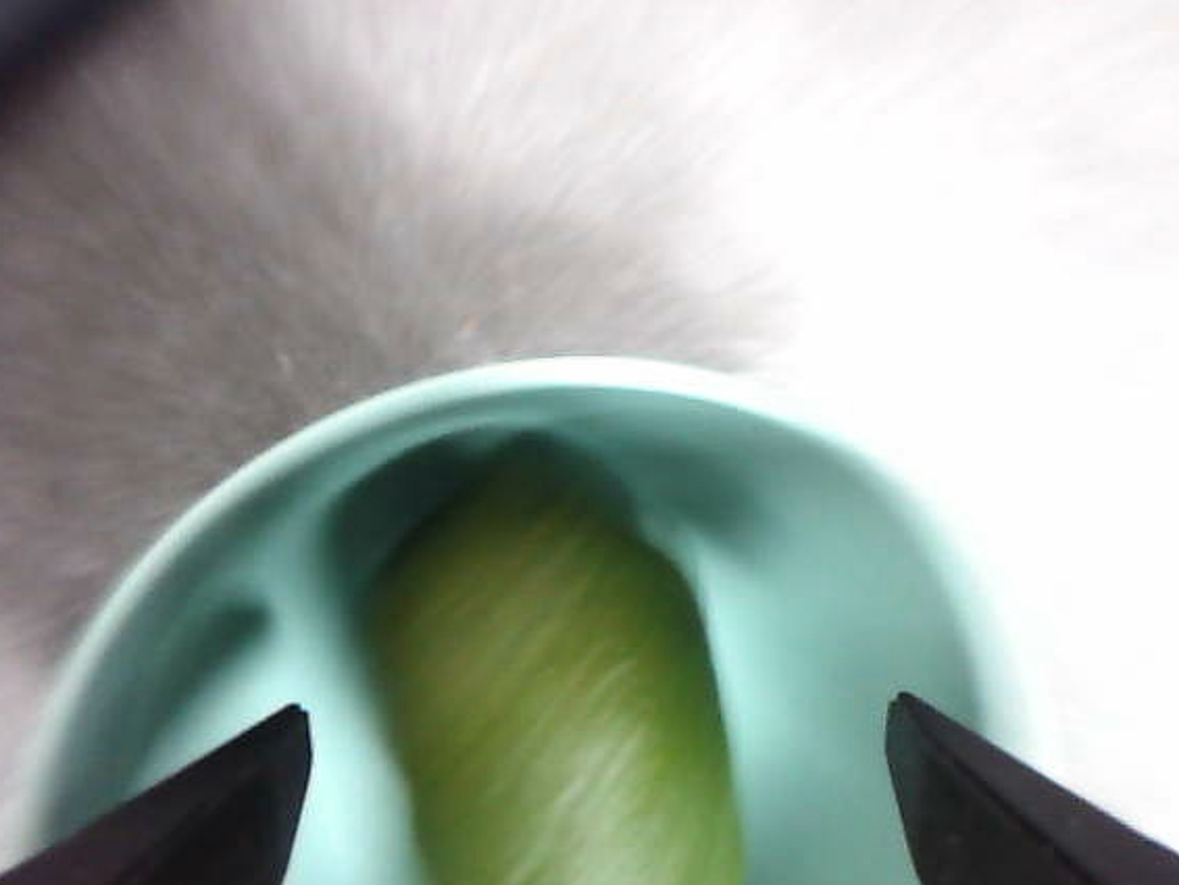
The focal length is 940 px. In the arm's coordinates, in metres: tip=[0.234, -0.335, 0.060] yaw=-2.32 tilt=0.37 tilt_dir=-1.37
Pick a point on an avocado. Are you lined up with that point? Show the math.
Avocado: pixel (557, 736)
Spot straight below the gripper: (610, 725)
Error right in the image: about -0.007 m
Error up in the image: about -0.001 m
Image right, in the arm's axes = (cos(yaw), sin(yaw)) = (cos(-2.32), sin(-2.32)) = (-0.681, -0.732)
Image up, in the arm's axes = (-sin(yaw), cos(yaw)) = (0.732, -0.681)
Move = error right * image right + error up * image up = -0.007 * (-0.681, -0.732) + (-0.001) * (0.732, -0.681) = (0.004, 0.006) m
Target = tip + move = (0.234, -0.335) + (0.004, 0.006) = (0.238, -0.329) m
Distance to move = sqrt(0.004^2 + 0.006^2) = 0.007 m
Lined up (within 0.02 m)? 0.007 < 0.02, so yes
